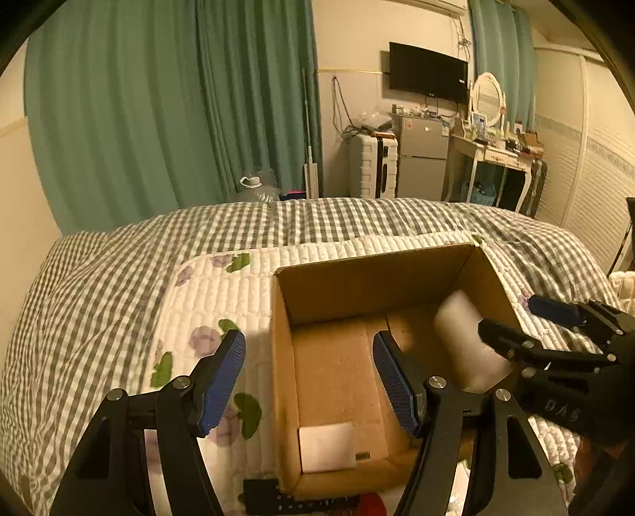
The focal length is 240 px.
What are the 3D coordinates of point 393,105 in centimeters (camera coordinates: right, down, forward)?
(67.8, -131.1, 151.4)

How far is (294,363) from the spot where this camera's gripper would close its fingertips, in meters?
0.15

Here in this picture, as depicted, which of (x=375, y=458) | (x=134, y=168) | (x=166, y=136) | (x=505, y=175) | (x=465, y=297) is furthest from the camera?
(x=505, y=175)

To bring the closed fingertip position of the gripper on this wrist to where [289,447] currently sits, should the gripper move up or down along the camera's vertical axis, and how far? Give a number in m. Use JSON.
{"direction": "down", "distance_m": 0.099}

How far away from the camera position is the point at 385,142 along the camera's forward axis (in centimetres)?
140.8

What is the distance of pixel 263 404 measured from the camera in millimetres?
228

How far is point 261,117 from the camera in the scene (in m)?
1.70

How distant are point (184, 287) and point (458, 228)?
48.8 centimetres

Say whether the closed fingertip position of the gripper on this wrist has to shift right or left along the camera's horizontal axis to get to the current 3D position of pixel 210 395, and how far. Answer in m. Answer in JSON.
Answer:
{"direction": "left", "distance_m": 0.033}

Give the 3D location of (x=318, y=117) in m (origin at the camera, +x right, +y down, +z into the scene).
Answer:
(0.085, -1.238, 1.686)

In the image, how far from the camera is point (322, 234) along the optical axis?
0.41 meters

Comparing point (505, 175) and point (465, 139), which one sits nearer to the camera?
point (465, 139)

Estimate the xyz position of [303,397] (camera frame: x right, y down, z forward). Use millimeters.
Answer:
(-4, 135, 238)

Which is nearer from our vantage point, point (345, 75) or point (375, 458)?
point (375, 458)

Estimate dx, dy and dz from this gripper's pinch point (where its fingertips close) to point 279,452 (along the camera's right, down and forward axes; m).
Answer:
(-0.018, 0.080, -0.007)

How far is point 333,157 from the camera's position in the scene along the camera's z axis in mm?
1895

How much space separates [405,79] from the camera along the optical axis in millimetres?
1358

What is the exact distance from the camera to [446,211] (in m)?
0.44

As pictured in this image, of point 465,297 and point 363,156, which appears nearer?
point 465,297

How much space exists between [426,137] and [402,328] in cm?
166.7

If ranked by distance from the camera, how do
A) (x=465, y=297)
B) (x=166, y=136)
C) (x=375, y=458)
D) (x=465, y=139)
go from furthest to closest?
(x=465, y=139) → (x=166, y=136) → (x=465, y=297) → (x=375, y=458)

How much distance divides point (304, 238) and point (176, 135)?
1.40m

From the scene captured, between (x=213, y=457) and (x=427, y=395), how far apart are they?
22.4cm

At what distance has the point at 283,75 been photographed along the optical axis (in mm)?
1487

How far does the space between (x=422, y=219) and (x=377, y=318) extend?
0.25 meters

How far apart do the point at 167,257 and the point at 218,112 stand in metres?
1.86

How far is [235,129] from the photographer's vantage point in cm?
174.6
